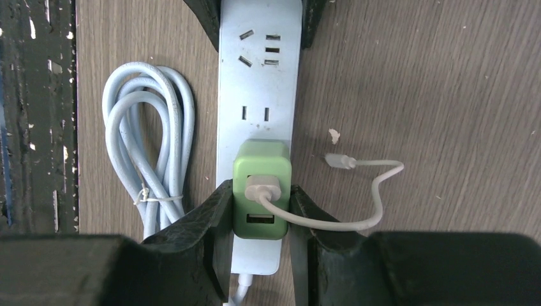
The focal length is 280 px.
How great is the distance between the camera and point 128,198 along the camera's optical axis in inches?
8.63

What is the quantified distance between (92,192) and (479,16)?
294 mm

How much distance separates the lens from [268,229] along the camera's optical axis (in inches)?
4.87

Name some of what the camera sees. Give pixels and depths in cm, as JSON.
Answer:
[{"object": "green plug", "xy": [261, 166], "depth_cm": 11.9}]

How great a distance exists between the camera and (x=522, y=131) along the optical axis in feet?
0.555

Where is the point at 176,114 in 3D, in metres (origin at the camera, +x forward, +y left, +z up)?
(0.182, 0.060, 0.028)

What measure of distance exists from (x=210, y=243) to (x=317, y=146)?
0.399 ft

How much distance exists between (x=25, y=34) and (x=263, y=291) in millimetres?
262

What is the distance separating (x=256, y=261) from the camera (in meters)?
0.184

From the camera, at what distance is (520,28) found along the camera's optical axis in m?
0.157

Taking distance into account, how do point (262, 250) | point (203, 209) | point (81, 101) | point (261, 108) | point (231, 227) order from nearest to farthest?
point (203, 209) → point (231, 227) → point (261, 108) → point (262, 250) → point (81, 101)

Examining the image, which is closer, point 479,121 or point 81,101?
point 479,121

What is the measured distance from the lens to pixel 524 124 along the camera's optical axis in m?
0.168

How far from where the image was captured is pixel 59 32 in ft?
0.636

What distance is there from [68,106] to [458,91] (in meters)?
0.271

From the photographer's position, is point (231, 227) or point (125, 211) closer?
point (231, 227)

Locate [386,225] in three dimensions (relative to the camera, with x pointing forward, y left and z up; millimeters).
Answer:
(196, -85, -49)

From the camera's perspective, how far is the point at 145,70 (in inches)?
6.94
